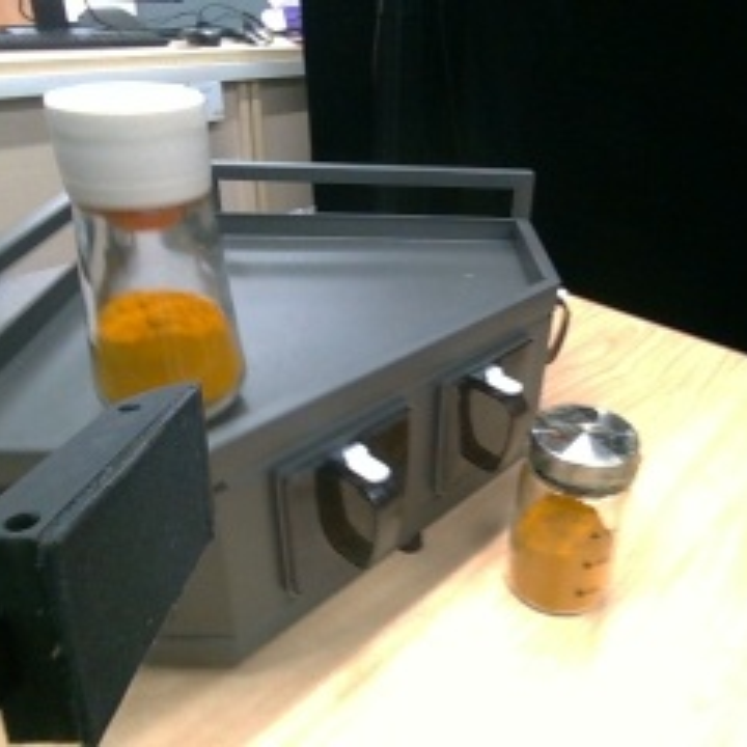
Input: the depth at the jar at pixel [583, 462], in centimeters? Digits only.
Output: 28.2
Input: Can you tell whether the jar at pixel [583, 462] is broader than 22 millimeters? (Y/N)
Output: Y
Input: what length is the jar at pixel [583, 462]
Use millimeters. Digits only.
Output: 100
